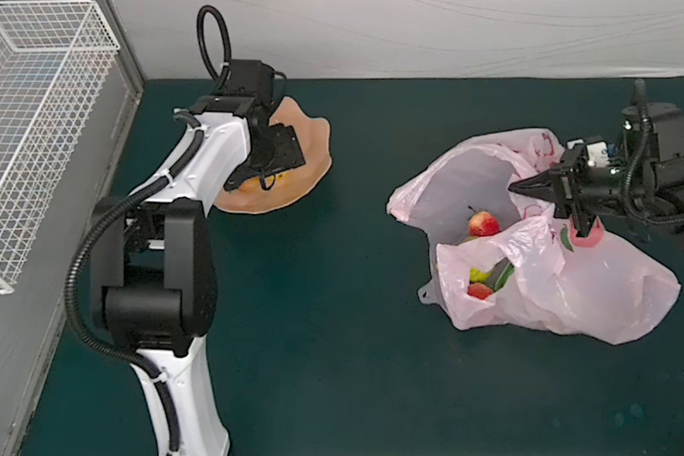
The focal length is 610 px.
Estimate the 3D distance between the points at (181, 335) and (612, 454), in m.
0.595
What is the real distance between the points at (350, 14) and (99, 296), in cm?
73.0
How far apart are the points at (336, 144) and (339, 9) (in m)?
0.259
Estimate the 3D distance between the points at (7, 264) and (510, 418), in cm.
63.7
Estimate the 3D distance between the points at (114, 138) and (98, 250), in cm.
74.0
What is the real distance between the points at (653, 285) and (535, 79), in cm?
54.3
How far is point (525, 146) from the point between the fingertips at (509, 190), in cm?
9.1
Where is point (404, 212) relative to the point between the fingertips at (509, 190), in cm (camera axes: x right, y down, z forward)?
-13.8, 3.8, 7.3
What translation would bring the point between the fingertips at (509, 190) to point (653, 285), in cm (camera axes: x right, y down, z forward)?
19.8, 13.0, 2.2
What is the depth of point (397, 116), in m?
1.080
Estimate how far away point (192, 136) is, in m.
0.659
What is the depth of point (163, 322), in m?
0.533
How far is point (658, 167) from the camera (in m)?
0.653
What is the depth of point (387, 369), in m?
0.881
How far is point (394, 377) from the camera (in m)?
0.866
